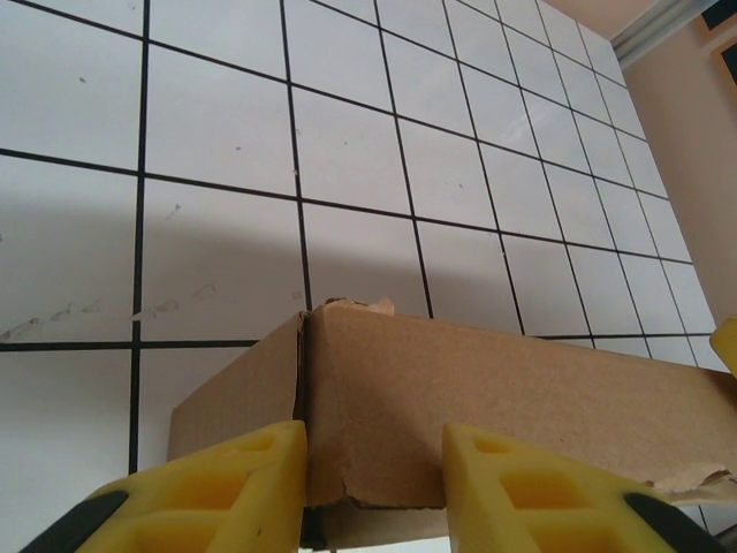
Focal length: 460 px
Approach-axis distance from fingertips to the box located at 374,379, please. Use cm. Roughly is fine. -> ~1 cm.
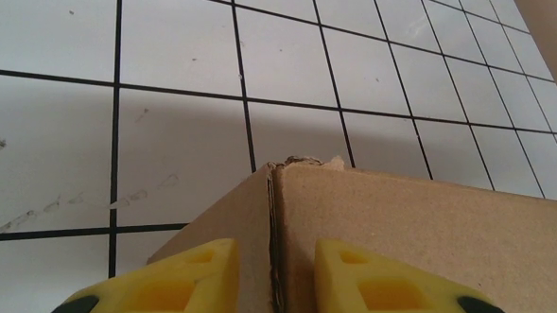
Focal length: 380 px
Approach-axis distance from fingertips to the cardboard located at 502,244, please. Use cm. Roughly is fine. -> ~3 cm.
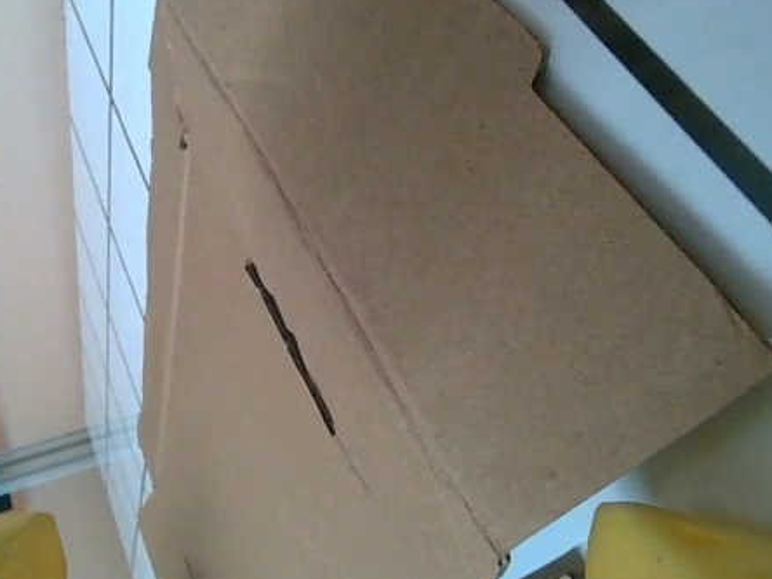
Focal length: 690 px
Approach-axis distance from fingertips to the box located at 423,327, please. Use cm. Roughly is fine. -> ~5 cm.
